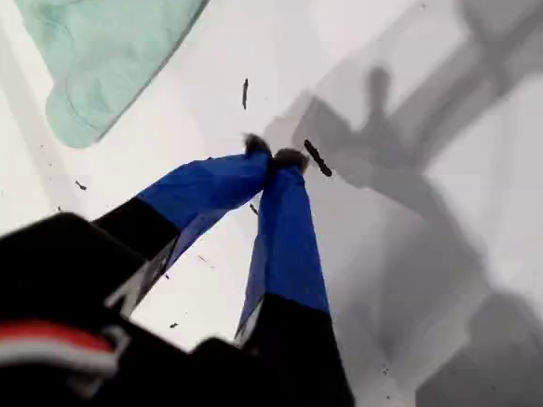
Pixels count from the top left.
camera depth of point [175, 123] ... 23.0 centimeters
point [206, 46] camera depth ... 20.9 centimeters
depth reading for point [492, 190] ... 15.2 centimeters
